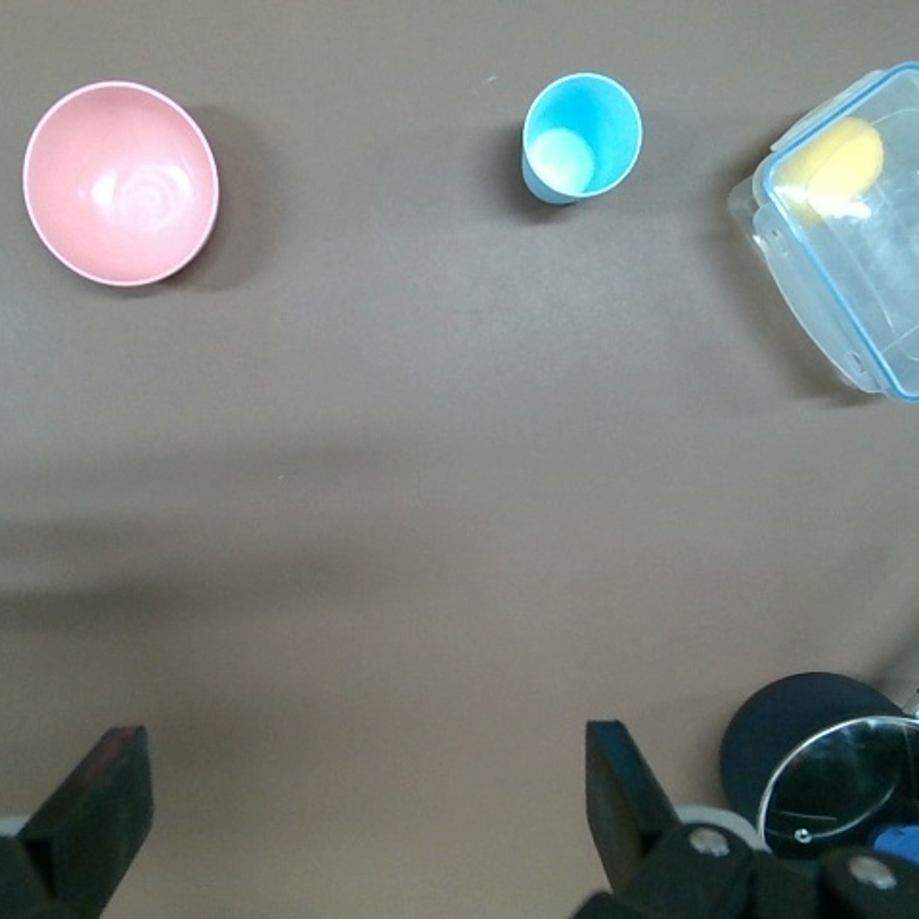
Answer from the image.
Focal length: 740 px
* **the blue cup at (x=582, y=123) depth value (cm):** 53.3
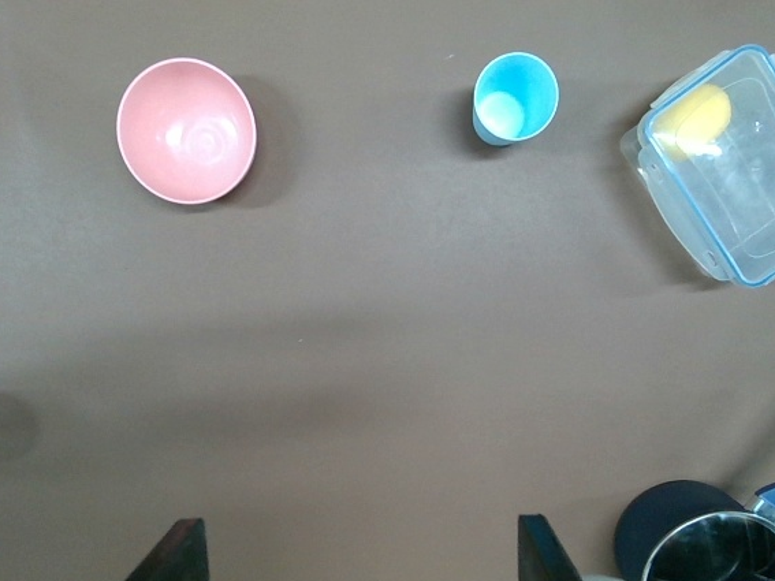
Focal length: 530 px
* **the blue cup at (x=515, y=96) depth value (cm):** 54.2
